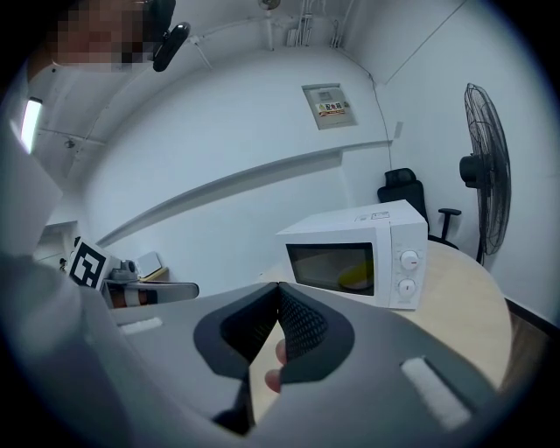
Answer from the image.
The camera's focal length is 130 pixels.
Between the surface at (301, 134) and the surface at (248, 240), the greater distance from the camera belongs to the surface at (248, 240).
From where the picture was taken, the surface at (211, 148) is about 110.0 centimeters away.
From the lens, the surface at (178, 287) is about 15.0 centimeters away.
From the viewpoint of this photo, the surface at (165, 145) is 108.2 centimeters away.
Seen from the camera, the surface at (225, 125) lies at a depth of 107.3 centimeters.
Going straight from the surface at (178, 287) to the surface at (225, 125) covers 142.2 centimeters.
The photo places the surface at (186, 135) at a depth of 107.5 centimeters.
